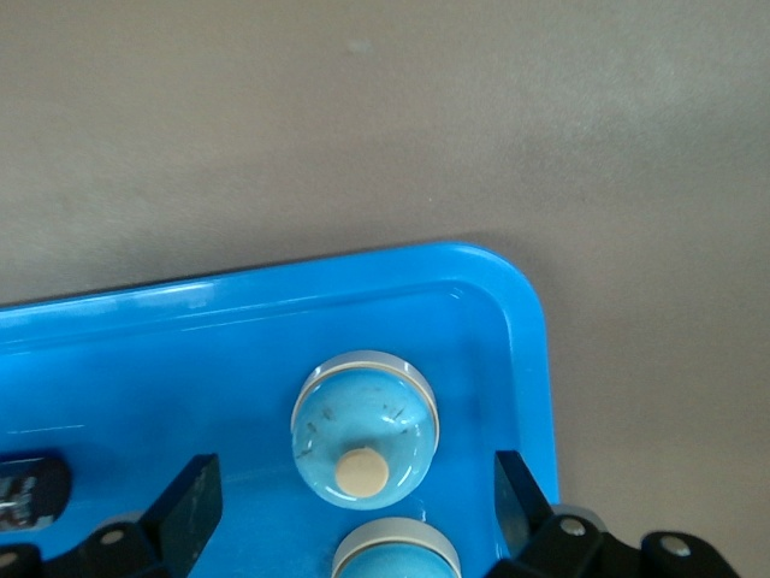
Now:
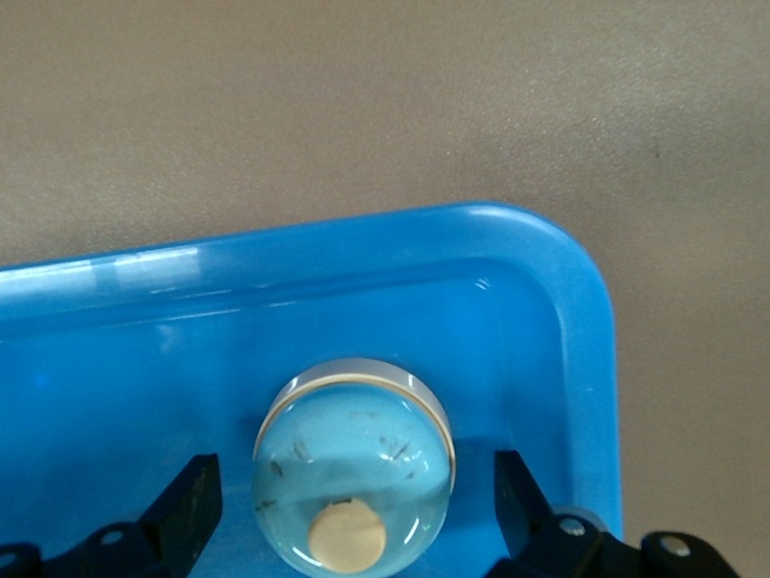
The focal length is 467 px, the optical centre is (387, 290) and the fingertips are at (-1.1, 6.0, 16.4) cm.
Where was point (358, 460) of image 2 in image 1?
[368, 421]
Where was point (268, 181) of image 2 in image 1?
[298, 221]
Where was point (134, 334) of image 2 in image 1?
[185, 337]
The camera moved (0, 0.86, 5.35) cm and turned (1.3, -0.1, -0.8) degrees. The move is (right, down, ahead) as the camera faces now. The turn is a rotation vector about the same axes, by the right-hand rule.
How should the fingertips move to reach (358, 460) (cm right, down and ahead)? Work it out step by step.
Same point in image 1: (368, 421)
Lens distortion: small
Corrected for the turn = (368, 421) rotated by (-1.3, 0.1, 0.8) degrees = (367, 432)
Shift in y = 432 - 460 = -28 px
Pixels from centre = 432 - 290 = 142 px
Depth = (focal length × move down - pixels from centre × move ahead) / shift = (467 × 0.86 - 142 × 5.35) / (-28) = (401.62 - 759.7) / (-28) = -358.08 / (-28) = 12.8 cm
Right of the camera = (x - centre x) × depth / focal length = (358 - 387) × 12.8 / 467 = -0.8 cm
Down from the camera = (y - centre y) × depth / focal length = (460 - 290) × 12.8 / 467 = 4.7 cm
From the fingertips = (right, down, depth) - fingertips = (-0.8, 4.7, 12.8) - (-1.1, 6.0, 16.4) = (0.3, -1.3, -3.6) cm
Between the fingers? maybe
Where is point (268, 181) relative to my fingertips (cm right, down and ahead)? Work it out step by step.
Same point in image 1: (298, 221)
Lens distortion: small
Corrected for the turn = (298, 221) rotated by (-1.3, 0.1, 0.8) degrees = (300, 231)
Shift in y = 231 - 181 = 50 px
Pixels from centre = 231 - 290 = -59 px
Depth = (focal length × move down - pixels from centre × move ahead) / shift = (467 × 0.86 - (-59) × 5.35) / 50 = (401.62 - (-315.65)) / 50 = 717.27 / 50 = 14.3 cm
Right of the camera = (x - centre x) × depth / focal length = (268 - 387) × 14.3 / 467 = -3.6 cm
Down from the camera = (y - centre y) × depth / focal length = (181 - 290) × 14.3 / 467 = -3.3 cm
From the fingertips = (right, down, depth) - fingertips = (-3.6, -3.3, 14.3) - (-1.1, 6.0, 16.4) = (-2.5, -9.3, -2.1) cm
Between the fingers? no
